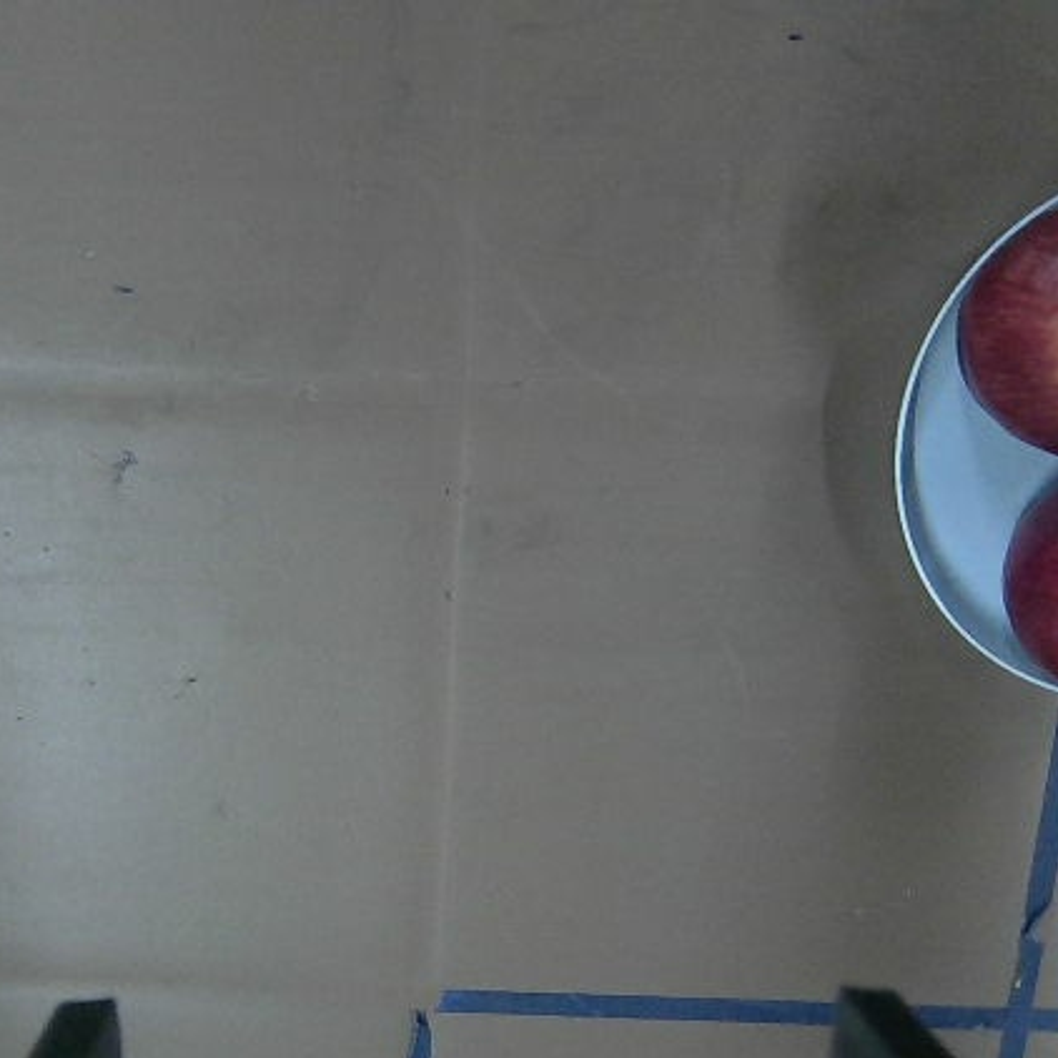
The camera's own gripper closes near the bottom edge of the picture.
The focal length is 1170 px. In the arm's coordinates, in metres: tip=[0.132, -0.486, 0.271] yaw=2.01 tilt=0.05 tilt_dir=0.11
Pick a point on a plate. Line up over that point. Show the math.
Plate: pixel (966, 477)
Where the gripper would land: (428, 645)
Gap right in the picture: about 0.189 m
Gap up in the picture: about 0.057 m
Picture right, in the arm's axes = (cos(yaw), sin(yaw)) = (cos(2.01), sin(2.01)) = (-0.425, 0.905)
Picture up, in the arm's axes = (-sin(yaw), cos(yaw)) = (-0.905, -0.425)
Move = gap right * picture right + gap up * picture up = 0.189 * (-0.425, 0.905) + 0.057 * (-0.905, -0.425) = (-0.132, 0.147) m
New position = tip + move = (0.132, -0.486) + (-0.132, 0.147) = (0.000, -0.339) m
Distance to move = sqrt((-0.132)^2 + 0.147^2) = 0.198 m
Lined up to begin with (within 0.02 m)? 0.198 >= 0.02, so no
